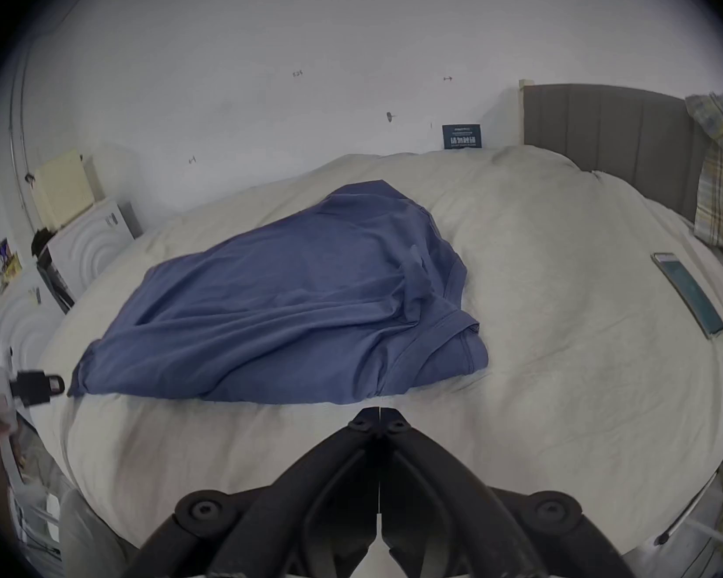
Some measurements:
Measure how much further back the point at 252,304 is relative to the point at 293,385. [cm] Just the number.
9.7
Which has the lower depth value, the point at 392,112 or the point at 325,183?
point at 325,183
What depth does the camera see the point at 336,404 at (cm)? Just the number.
17.4
